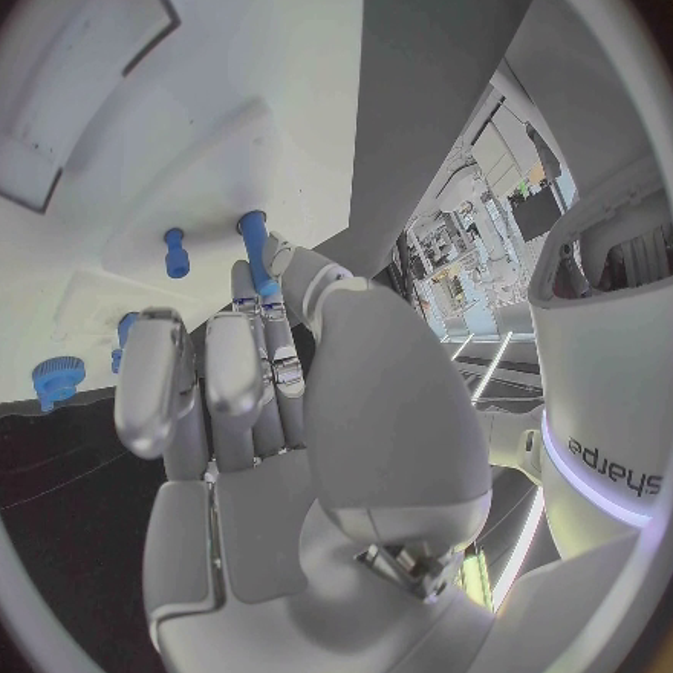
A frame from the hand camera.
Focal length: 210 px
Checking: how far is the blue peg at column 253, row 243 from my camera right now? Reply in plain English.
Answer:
Seen from the camera, the blue peg at column 253, row 243 lies at a depth of 115 millimetres.
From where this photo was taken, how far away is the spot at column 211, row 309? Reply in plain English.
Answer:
The range from the camera to the spot at column 211, row 309 is 212 millimetres.
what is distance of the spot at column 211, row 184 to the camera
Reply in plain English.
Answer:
The estimated depth of the spot at column 211, row 184 from the camera is 81 millimetres.
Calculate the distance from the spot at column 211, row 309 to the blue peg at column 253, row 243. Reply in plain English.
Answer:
The Euclidean distance from the spot at column 211, row 309 to the blue peg at column 253, row 243 measures 136 millimetres.
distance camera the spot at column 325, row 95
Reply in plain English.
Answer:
The distance between the lens and the spot at column 325, row 95 is 75 millimetres.
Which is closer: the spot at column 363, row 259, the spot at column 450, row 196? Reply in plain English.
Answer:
Between the spot at column 363, row 259 and the spot at column 450, row 196, the one more in the foreground is the spot at column 363, row 259.
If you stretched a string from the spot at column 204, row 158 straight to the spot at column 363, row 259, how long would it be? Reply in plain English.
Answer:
The Euclidean distance from the spot at column 204, row 158 to the spot at column 363, row 259 measures 359 millimetres.
